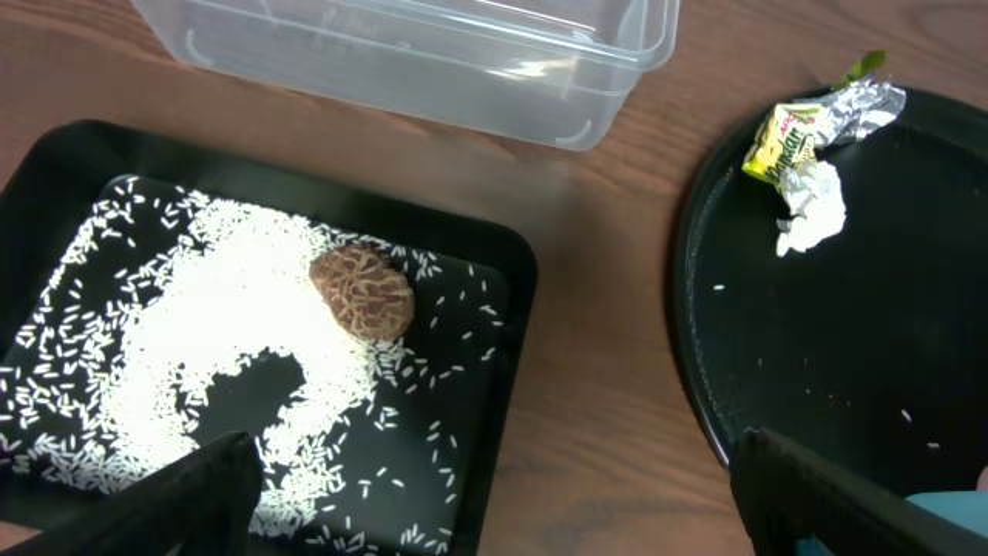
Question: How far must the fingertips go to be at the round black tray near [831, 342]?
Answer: 11.9 inches.

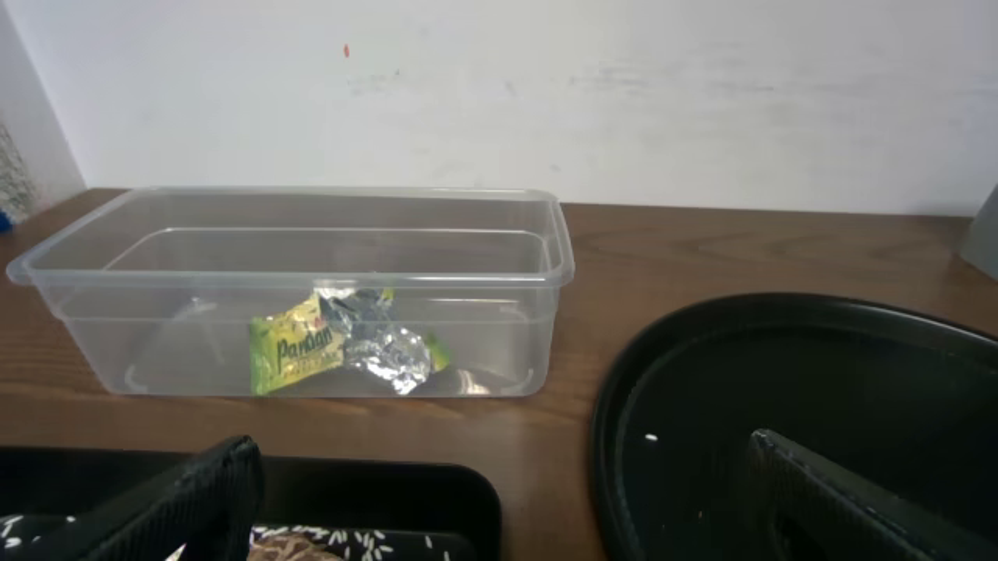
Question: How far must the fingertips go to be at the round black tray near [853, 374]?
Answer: 14.2 inches.

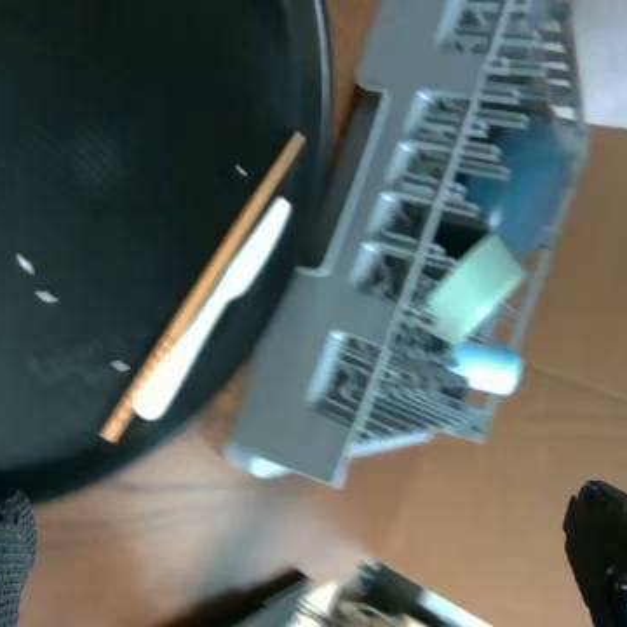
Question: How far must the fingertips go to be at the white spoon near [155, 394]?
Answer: 10.9 inches.

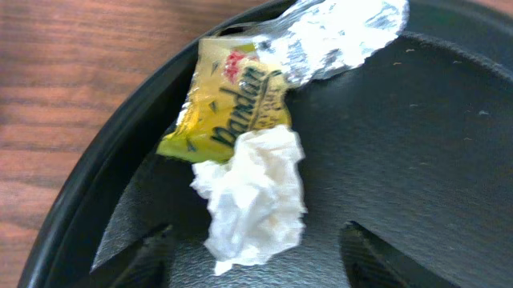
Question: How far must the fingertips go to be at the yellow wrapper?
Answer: 2.1 inches.

